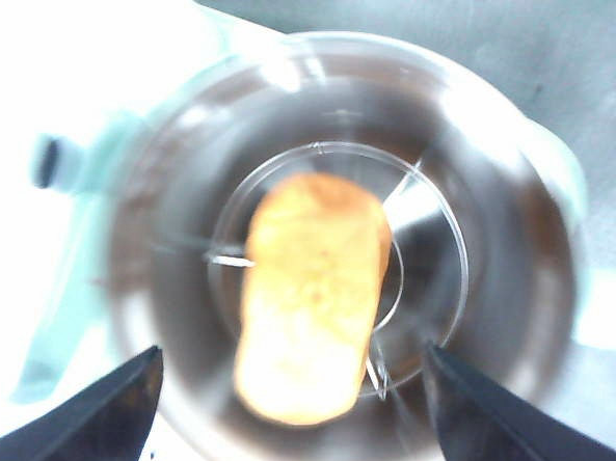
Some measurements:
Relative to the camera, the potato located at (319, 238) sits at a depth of 16.2 centimetres.
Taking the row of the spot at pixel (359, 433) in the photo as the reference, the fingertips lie above it.
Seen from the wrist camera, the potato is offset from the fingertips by 0.9 centimetres to the right.
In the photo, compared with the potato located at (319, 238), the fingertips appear lower.
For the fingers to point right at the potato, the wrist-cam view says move up.
